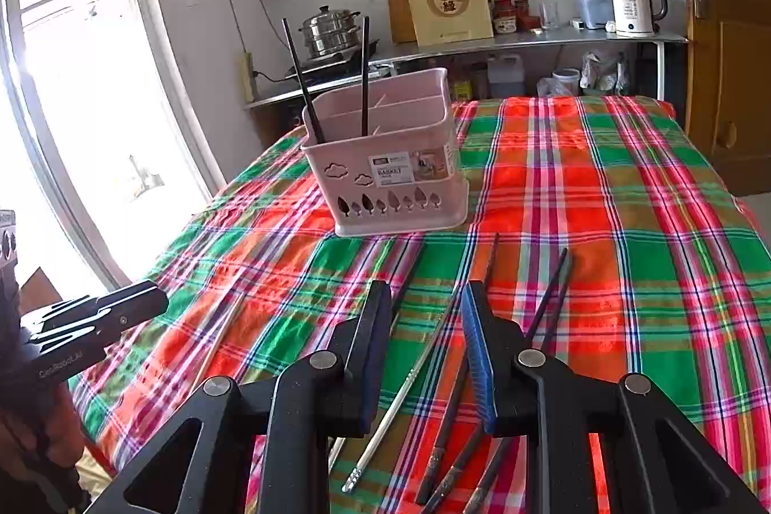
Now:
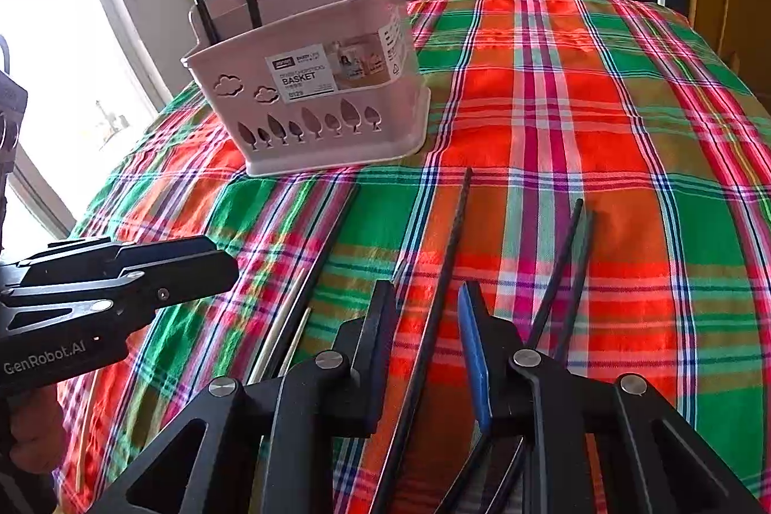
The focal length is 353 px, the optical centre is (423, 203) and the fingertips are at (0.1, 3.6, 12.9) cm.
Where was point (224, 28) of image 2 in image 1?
[326, 127]
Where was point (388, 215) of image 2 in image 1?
[446, 261]
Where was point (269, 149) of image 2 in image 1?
[358, 217]
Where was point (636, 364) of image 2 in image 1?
[598, 334]
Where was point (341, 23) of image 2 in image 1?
[421, 140]
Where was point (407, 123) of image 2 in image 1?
[456, 204]
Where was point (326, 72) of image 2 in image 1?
[408, 169]
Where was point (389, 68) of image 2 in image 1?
[448, 169]
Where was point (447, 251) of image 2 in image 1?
[484, 281]
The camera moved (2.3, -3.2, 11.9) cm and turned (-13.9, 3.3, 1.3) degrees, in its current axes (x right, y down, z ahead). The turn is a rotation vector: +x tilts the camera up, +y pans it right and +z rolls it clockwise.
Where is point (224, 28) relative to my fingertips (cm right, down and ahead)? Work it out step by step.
Same point in image 1: (326, 127)
Lens distortion: too large to triangulate
Depth by eye ~ 20.7 cm
Right of the camera ~ -14.6 cm
Down from the camera ~ -12.9 cm
Offset = (right, down, depth) - fingertips = (-14.6, -12.9, 20.7) - (0.1, 3.6, 12.9) = (-14.7, -16.5, 7.8) cm
Is that point where the fingertips would close? no
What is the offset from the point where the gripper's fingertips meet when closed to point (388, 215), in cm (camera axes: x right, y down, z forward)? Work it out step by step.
Same point in image 1: (446, 261)
Lens distortion: small
With the camera's turn undone = (446, 261) rotated by (13.9, -3.3, -1.3) degrees = (426, 174)
Disparity in y = 174 - 215 = -41 px
Pixels from centre = 174 - 203 = -29 px
Depth = (focal length * move down - pixels from centre * move ahead) / disparity = (353 * (-3.2) - (-29) * 11.9) / (-41) = (-1129.6 - (-345.1)) / (-41) = -784.5 / (-41) = 19.1 cm
Right of the camera = (x - centre x) * depth / focal length = (388 - 423) * 19.1 / 353 = -1.9 cm
Down from the camera = (y - centre y) * depth / focal length = (215 - 203) * 19.1 / 353 = 0.6 cm
Offset = (right, down, depth) - fingertips = (-1.9, 0.6, 19.1) - (0.1, 3.6, 12.9) = (-2.0, -3.0, 6.2) cm
Is that point where the fingertips would close? no
